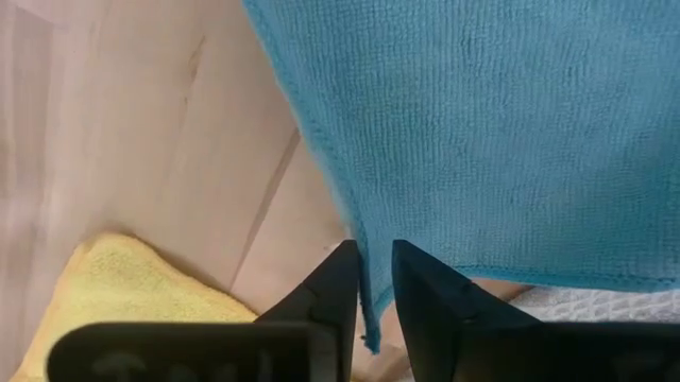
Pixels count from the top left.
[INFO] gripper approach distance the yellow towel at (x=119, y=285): 0.043 metres
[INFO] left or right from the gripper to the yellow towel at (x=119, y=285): left
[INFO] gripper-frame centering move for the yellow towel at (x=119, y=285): left: 0.118 metres and down: 0.045 metres
